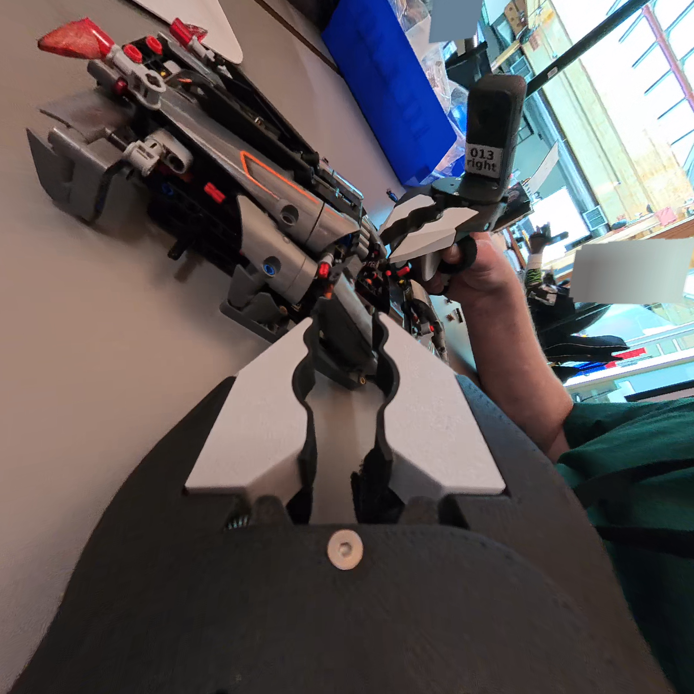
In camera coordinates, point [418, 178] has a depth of 47.3 centimetres.
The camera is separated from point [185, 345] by 13.2 centimetres.
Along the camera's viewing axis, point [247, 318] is 15.2 centimetres out.
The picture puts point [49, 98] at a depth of 12.7 centimetres.
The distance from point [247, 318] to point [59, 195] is 8.1 centimetres.
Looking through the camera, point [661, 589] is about 16.4 centimetres away.
